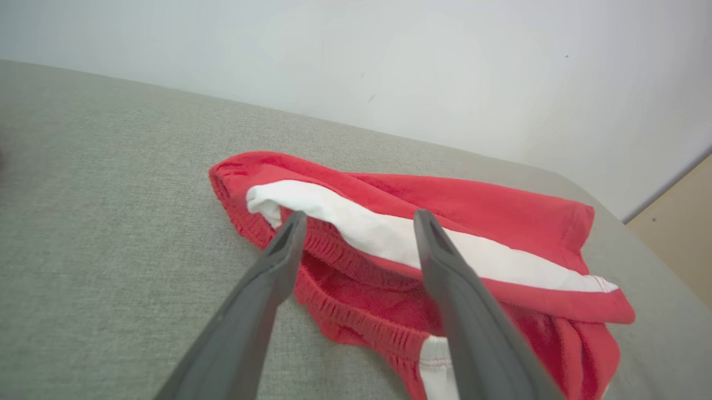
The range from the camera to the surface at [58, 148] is 18 centimeters.
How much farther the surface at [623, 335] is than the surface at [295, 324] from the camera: 10 centimeters.
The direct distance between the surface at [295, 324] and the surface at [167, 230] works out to 10 centimeters.
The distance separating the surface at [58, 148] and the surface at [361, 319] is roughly 25 centimeters.
